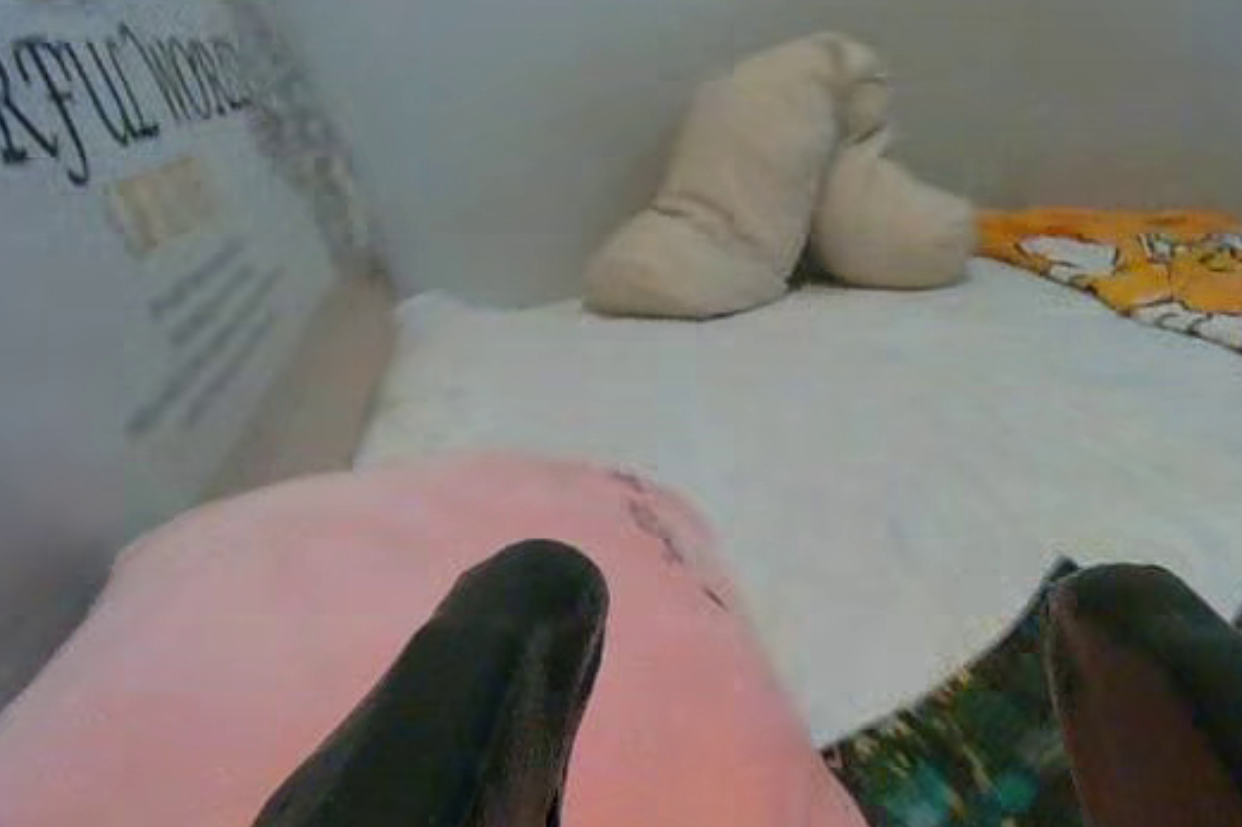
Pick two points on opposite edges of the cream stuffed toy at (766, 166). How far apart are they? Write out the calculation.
Actual size: about 27.5 cm
Opposite edges: (752, 58), (784, 289)
Size in pixels = sqrt((784 - 752)^2 + (289 - 58)^2) = 233 px
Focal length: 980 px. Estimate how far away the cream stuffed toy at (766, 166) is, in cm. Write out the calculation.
Depth = focal length * actual size / size in pixels = 980 * 27.5 / 233 = 115.7 cm
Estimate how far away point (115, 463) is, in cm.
45.8
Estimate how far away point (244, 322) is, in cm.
69.2
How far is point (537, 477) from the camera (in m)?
0.393
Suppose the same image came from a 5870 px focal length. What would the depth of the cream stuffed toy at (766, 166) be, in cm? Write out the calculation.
Depth = focal length * actual size / size in pixels = 5870 * 27.5 / 233 = 692.8 cm
